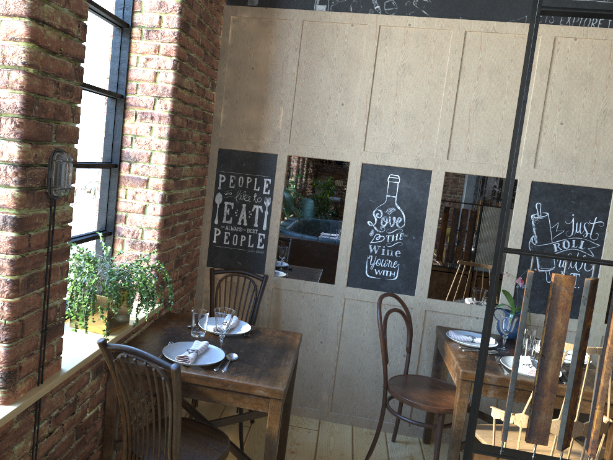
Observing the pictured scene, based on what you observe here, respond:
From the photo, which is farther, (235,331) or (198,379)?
(235,331)

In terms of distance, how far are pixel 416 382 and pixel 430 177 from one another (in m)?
1.19

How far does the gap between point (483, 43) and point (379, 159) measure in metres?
0.87

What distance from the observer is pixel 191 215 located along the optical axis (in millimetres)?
3171

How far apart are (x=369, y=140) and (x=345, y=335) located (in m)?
1.22

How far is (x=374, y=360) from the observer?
3.48m

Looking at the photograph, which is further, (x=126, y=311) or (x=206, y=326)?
(x=206, y=326)

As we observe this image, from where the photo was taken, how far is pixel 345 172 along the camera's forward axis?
337 cm

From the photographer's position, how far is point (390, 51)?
3268 mm

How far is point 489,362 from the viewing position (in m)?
2.83

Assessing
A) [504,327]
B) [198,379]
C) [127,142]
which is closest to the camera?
[198,379]

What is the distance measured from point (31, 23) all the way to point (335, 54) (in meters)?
2.16

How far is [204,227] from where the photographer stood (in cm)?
347

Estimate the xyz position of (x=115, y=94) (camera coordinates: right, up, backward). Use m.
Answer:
(-0.91, 0.65, -2.52)

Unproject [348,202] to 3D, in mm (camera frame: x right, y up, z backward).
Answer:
(251, 170, -3377)

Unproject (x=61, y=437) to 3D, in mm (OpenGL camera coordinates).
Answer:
(-869, -737, -1890)

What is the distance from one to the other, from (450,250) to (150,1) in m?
2.19

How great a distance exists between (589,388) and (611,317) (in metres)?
1.23

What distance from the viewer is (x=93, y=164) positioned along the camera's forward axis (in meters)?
2.39

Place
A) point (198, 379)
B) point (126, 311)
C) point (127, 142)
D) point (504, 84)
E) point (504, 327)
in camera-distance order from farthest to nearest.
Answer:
point (504, 84) > point (504, 327) > point (127, 142) > point (126, 311) > point (198, 379)

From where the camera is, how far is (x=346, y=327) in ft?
11.4

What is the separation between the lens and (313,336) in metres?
3.49

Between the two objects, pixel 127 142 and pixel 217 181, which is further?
pixel 217 181
